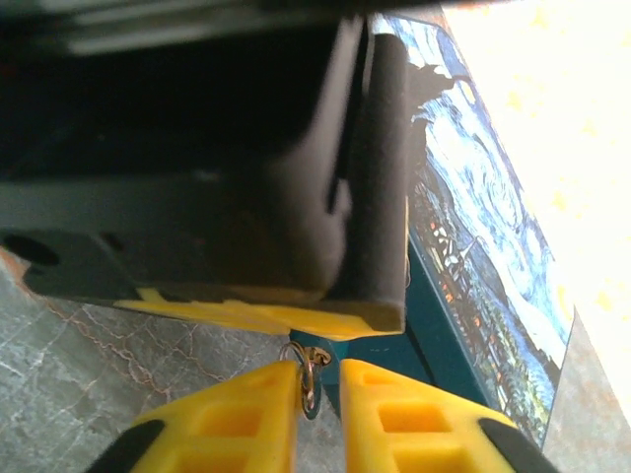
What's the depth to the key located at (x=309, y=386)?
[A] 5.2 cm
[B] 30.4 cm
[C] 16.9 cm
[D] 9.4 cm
D
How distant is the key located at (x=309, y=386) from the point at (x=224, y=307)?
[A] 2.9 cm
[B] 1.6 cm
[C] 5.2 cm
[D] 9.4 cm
C
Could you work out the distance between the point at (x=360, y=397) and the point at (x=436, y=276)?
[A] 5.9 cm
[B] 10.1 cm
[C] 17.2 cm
A
